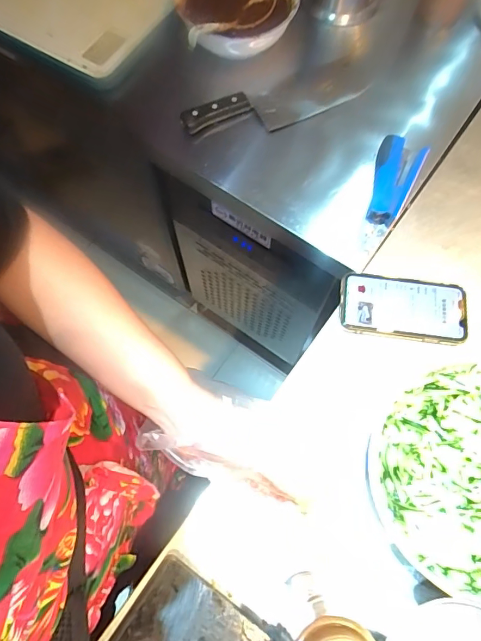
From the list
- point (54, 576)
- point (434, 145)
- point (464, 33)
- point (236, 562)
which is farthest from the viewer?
point (464, 33)

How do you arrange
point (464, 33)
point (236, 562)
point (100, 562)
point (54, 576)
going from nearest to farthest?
point (54, 576)
point (100, 562)
point (236, 562)
point (464, 33)

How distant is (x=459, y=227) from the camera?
1.910ft

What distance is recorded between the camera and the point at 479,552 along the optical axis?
15.39 inches

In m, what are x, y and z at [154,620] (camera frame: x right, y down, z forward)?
(-0.082, 0.283, 0.413)

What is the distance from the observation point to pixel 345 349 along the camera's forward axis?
0.519 m

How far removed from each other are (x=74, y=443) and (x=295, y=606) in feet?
0.927

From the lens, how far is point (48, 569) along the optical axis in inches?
11.27

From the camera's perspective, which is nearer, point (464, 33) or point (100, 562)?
point (100, 562)

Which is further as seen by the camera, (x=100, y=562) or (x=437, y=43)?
(x=437, y=43)

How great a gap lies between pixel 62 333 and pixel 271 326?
0.687 meters

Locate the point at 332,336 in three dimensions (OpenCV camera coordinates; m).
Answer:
(0.111, 0.019, 0.526)

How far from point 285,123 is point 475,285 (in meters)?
0.347

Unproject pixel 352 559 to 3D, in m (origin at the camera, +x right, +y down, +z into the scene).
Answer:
(0.118, 0.250, 0.458)

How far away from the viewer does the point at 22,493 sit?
20.3 cm

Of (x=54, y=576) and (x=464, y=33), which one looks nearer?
(x=54, y=576)

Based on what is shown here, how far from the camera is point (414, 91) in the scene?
66.0cm

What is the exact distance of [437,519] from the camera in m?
0.405

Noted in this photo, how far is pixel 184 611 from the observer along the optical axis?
1.368 feet

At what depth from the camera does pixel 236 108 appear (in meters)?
0.622

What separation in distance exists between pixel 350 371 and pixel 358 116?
0.384 m

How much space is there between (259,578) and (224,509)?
0.077m

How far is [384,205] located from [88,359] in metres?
0.400
